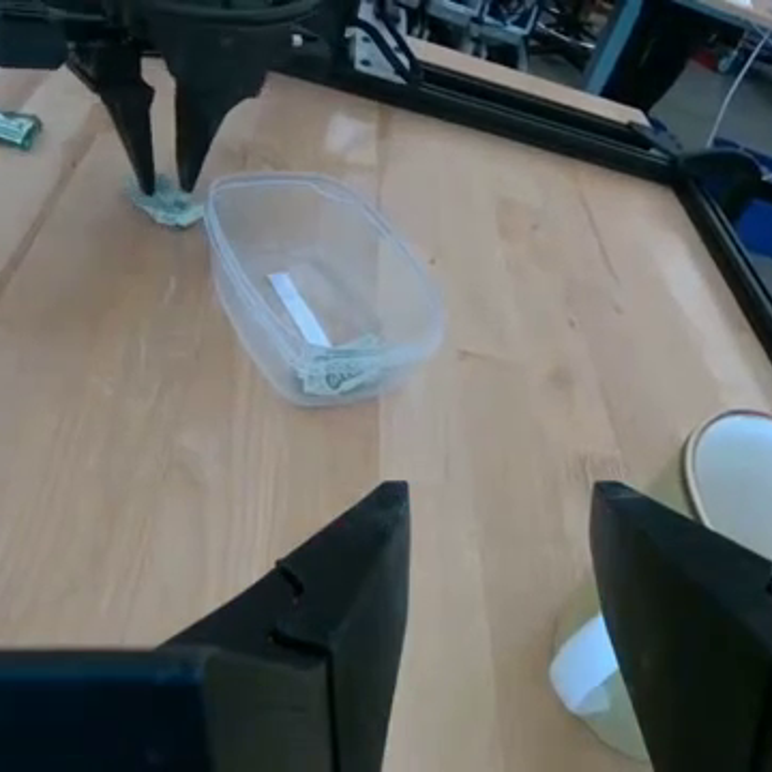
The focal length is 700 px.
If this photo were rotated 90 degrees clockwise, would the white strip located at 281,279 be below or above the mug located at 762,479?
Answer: Above
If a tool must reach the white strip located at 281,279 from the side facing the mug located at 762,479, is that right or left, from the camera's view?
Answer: Right
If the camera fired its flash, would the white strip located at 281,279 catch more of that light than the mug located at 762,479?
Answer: No
